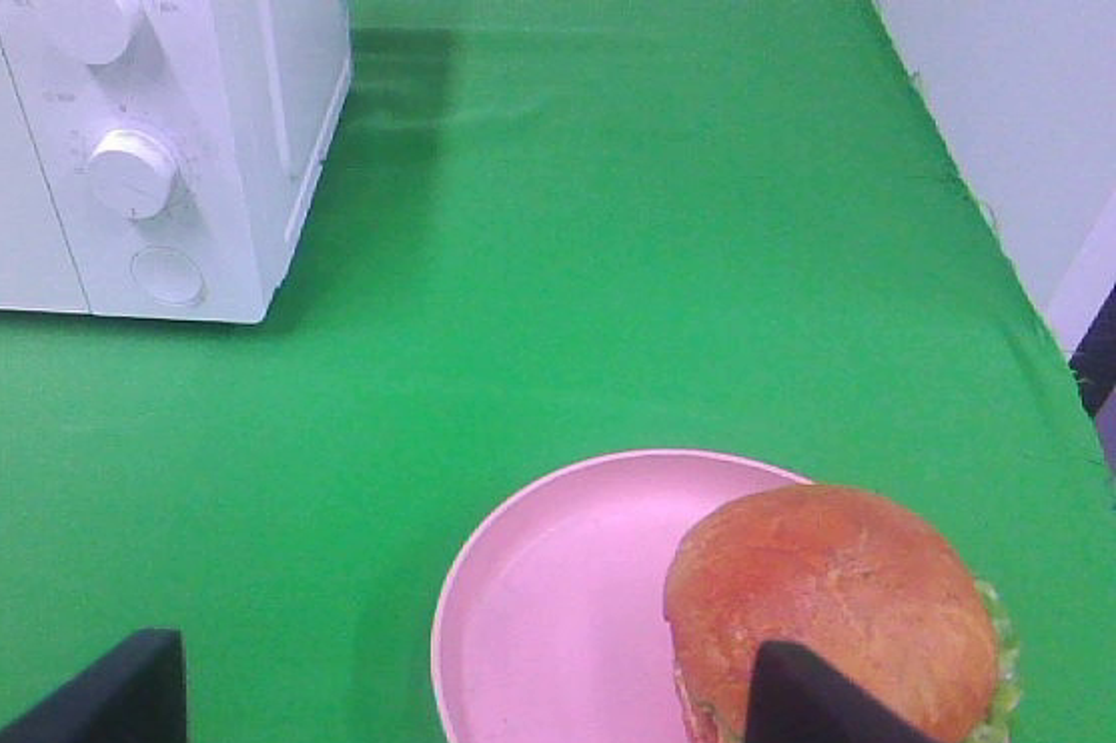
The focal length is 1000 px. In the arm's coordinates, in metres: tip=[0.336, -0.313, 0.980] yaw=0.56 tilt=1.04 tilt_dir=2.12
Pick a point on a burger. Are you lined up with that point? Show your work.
Burger: at (828, 599)
Going straight down, the gripper lands: below the picture
Gap right in the picture: about 0.112 m
Gap up in the picture: about 0.100 m
Picture right, in the arm's axes = (cos(yaw), sin(yaw)) = (cos(0.56), sin(0.56)) = (0.847, 0.531)
Picture up, in the arm's axes = (-sin(yaw), cos(yaw)) = (-0.531, 0.847)
Move = gap right * picture right + gap up * picture up = 0.112 * (0.847, 0.531) + 0.100 * (-0.531, 0.847) = (0.042, 0.144) m
Target = tip + move = (0.336, -0.313) + (0.042, 0.144) = (0.378, -0.169) m
Distance to move = sqrt(0.042^2 + 0.144^2) = 0.150 m
Lined up (within 0.02 m)? 0.150 >= 0.02, so no
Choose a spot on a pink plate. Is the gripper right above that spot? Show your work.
Pink plate: at (553, 661)
Going straight down, the gripper lands: below the picture
Gap right in the picture: about 0.043 m
Gap up in the picture: about 0.133 m
Picture right, in the arm's axes = (cos(yaw), sin(yaw)) = (cos(0.56), sin(0.56)) = (0.847, 0.531)
Picture up, in the arm's axes = (-sin(yaw), cos(yaw)) = (-0.531, 0.847)
Move = gap right * picture right + gap up * picture up = 0.043 * (0.847, 0.531) + 0.133 * (-0.531, 0.847) = (-0.034, 0.135) m
Target = tip + move = (0.336, -0.313) + (-0.034, 0.135) = (0.302, -0.178) m
Distance to move = sqrt((-0.034)^2 + 0.135^2) = 0.139 m
Lined up (within 0.02 m)? 0.139 >= 0.02, so no
